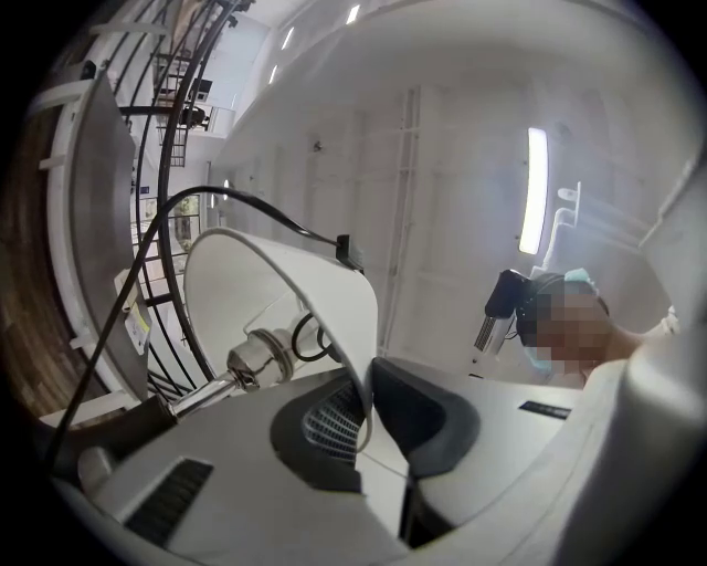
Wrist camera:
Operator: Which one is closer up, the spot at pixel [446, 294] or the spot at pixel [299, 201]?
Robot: spot at pixel [446, 294]
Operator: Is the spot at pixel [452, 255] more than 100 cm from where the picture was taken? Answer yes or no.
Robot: yes
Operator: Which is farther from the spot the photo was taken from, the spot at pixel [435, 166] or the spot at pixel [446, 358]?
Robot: spot at pixel [446, 358]
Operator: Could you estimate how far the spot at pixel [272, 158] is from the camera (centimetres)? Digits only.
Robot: 359
